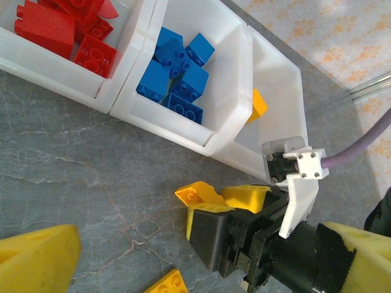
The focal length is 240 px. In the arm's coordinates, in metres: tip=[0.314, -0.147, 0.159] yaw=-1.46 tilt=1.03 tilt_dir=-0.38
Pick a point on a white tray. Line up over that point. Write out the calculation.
White tray: at (202, 143)
Where the gripper would land: (89, 243)
Error right in the picture ≈ 0.093 m
Error up in the picture ≈ 0.103 m
Picture right, in the arm's axes = (cos(yaw), sin(yaw)) = (cos(-1.46), sin(-1.46)) = (0.111, -0.994)
Picture up, in the arm's axes = (-sin(yaw), cos(yaw)) = (0.994, 0.111)
Move = error right × picture right + error up × picture up = 0.093 × (0.111, -0.994) + 0.103 × (0.994, 0.111) = (0.113, -0.081) m
New position = tip + move = (0.314, -0.147) + (0.113, -0.081) = (0.427, -0.228) m
Length of the move = √(0.113² + (-0.081)²) = 0.139 m
Lined up before moving (within 0.02 m)? 0.139 ≥ 0.02, so no
